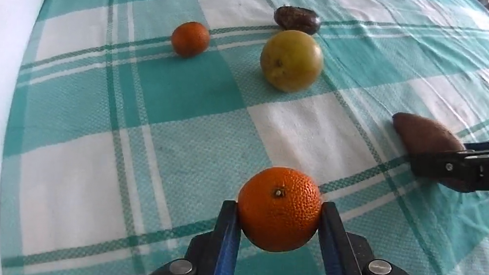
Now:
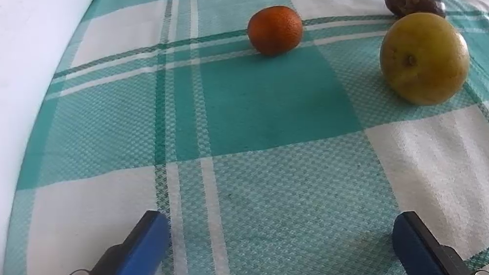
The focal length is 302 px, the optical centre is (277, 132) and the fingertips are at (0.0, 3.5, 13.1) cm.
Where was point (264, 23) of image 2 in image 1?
[182, 36]
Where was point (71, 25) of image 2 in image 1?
[30, 23]
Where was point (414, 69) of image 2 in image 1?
[281, 69]
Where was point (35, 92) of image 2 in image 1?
[10, 81]
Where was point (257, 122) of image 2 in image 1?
[177, 103]
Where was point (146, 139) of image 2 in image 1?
[103, 114]
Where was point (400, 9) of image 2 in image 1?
[284, 22]
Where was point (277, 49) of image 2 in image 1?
[191, 54]
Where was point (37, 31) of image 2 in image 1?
[10, 31]
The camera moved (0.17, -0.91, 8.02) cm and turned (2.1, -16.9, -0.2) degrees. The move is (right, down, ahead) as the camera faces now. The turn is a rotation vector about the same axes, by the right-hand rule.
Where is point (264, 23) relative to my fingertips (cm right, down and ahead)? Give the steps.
Match in image 1: (182, 36)
Lens distortion: too large to triangulate
Depth by eye ≈ 16.2 cm
Right of the camera ≈ -0.8 cm
Down from the camera ≈ -6.1 cm
Offset = (right, down, depth) - fingertips = (-0.8, -6.1, 16.2) - (0.0, 3.5, 13.1) = (-0.8, -9.6, 3.1) cm
Between the fingers? no
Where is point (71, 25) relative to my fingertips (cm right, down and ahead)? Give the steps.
Match in image 1: (30, 23)
Lens distortion: too large to triangulate
Depth by eye ≈ 20.6 cm
Right of the camera ≈ -17.9 cm
Down from the camera ≈ -9.4 cm
Offset = (right, down, depth) - fingertips = (-17.9, -9.4, 20.6) - (0.0, 3.5, 13.1) = (-17.9, -12.9, 7.5) cm
Between the fingers? no
